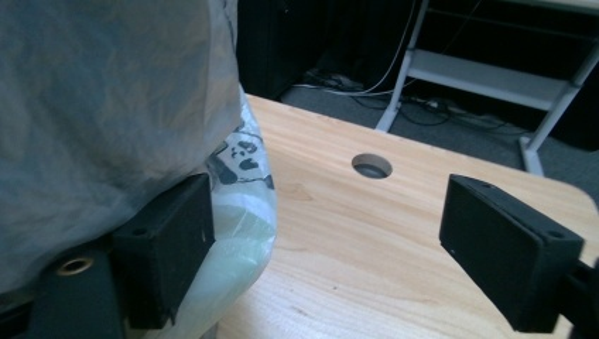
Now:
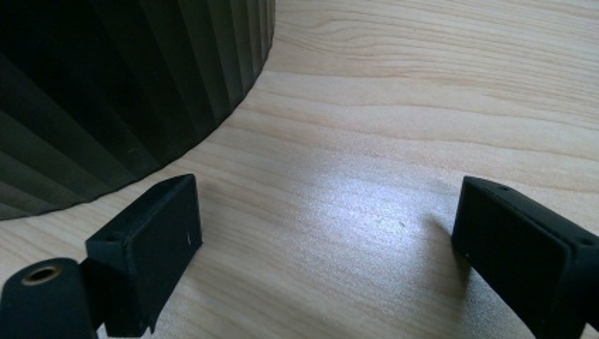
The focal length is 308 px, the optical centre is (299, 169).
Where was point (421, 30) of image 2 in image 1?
out of view
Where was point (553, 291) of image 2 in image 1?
on the gripper
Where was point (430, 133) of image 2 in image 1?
out of view
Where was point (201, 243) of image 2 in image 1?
on the gripper
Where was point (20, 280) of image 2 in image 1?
on the gripper
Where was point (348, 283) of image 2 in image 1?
out of view
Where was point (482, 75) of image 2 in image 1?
out of view
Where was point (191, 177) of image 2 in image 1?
on the gripper
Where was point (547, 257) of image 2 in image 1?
on the gripper
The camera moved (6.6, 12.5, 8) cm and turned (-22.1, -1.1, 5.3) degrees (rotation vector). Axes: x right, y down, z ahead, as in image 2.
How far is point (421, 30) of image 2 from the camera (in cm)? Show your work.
Same point in image 1: out of view, so can't triangulate
Estimated depth ≈ 14.9 cm
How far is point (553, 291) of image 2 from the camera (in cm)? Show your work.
Same point in image 1: it moves with the camera, so can't triangulate
Estimated depth ≈ 5.3 cm
